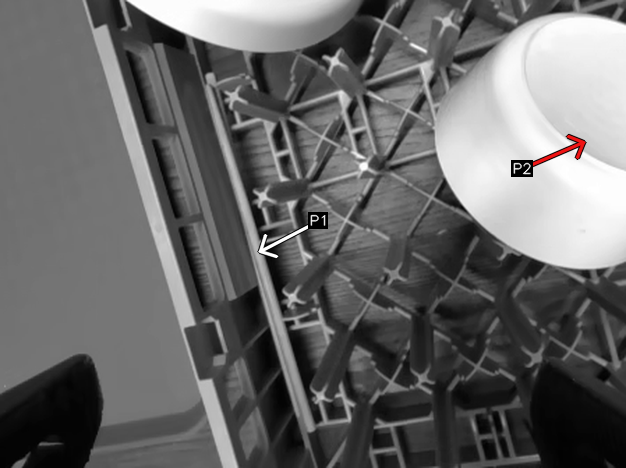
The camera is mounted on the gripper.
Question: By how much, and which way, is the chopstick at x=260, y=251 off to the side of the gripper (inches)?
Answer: Left: 1.4 in

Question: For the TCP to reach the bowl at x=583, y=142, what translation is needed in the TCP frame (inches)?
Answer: Right: 3.9 in, up: 1.0 in, forward: 3.6 in

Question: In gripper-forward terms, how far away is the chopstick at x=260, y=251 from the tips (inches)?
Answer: 7.4 in

